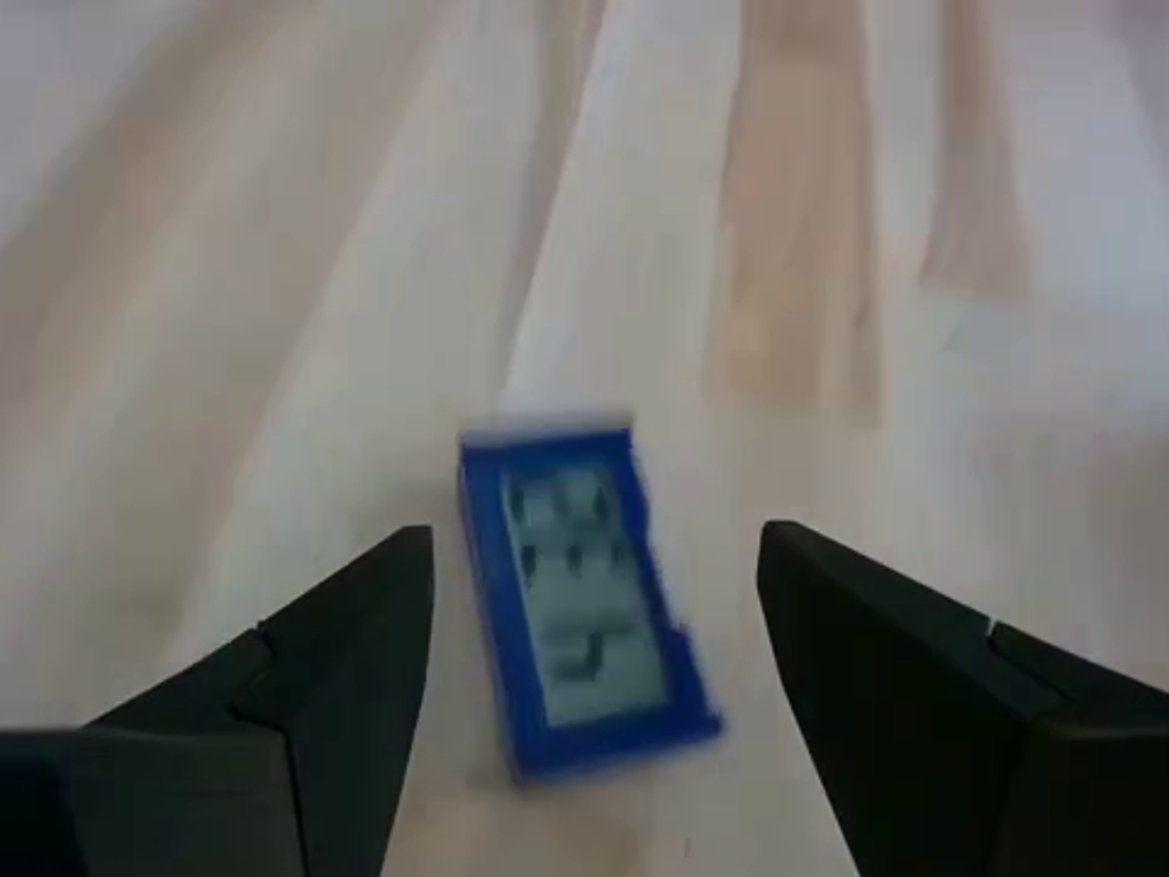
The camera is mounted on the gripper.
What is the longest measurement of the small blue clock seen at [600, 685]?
Approx. 6.1 centimeters
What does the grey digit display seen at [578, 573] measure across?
Approx. 2.2 centimeters
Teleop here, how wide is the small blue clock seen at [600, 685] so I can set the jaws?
Approx. 3.2 centimeters
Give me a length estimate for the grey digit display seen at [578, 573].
Approx. 4.6 centimeters
